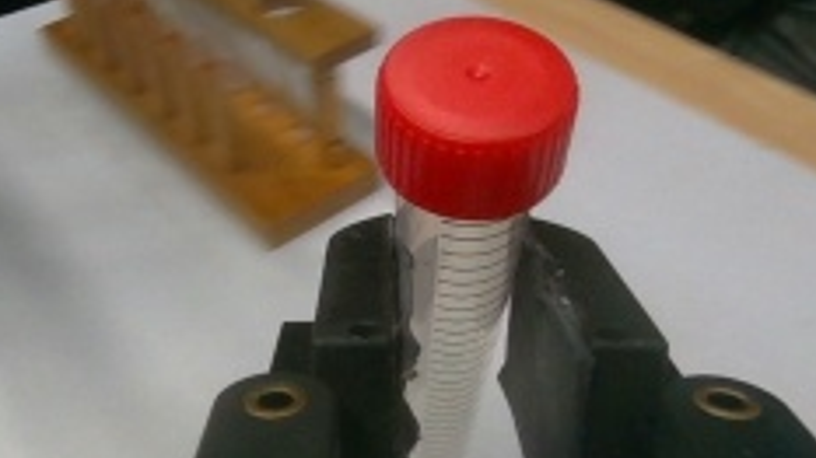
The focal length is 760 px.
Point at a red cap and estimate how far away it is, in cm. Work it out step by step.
Location: (478, 78)
Edge pixels: (476, 19), (476, 218)
Size in the image = 218 - 19 = 199 px
Physical size ≈ 1.9 cm
Depth = focal length · physical size / size in the image = 760 · 1.9 / 199 = 7.3 cm
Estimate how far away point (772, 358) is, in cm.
29.3
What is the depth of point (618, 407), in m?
0.075
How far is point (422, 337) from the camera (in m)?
0.099
